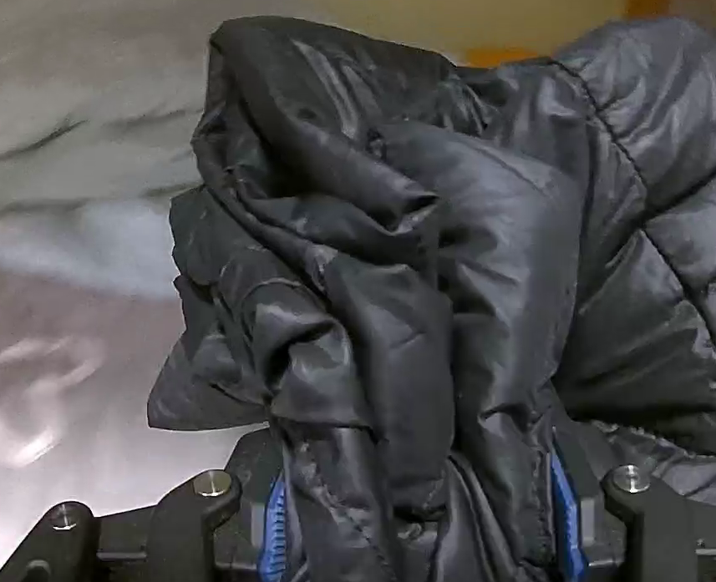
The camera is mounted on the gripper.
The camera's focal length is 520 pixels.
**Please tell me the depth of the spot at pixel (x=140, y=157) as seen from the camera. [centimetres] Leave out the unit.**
53.8

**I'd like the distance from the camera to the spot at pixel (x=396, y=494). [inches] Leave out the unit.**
3.4

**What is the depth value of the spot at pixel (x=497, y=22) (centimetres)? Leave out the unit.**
100.7

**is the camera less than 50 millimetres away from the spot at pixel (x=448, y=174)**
No

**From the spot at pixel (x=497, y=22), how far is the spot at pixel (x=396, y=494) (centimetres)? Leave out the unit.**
115.8

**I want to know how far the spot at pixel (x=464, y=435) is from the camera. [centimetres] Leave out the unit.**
9.2

